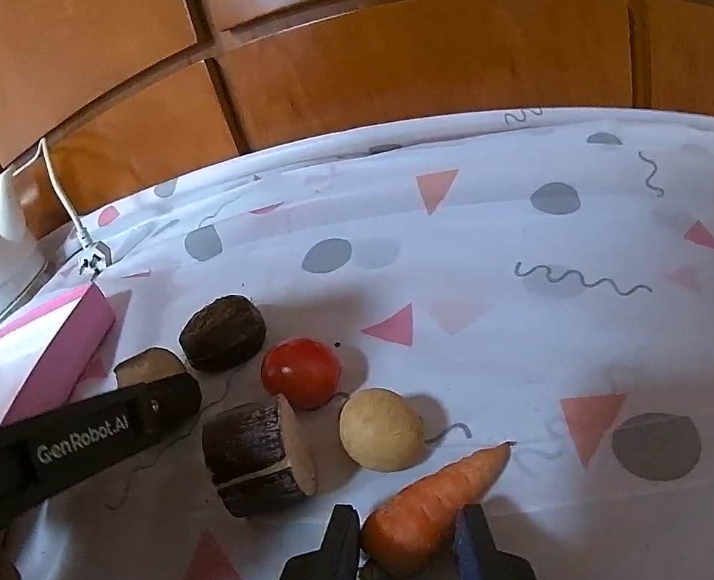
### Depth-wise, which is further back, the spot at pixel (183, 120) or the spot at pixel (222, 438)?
spot at pixel (183, 120)

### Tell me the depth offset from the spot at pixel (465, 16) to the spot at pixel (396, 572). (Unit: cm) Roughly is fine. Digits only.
-24

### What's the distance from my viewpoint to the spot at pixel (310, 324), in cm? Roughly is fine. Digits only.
22

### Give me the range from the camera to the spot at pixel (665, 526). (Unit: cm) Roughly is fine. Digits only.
9

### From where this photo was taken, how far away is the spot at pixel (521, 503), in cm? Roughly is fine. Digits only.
11

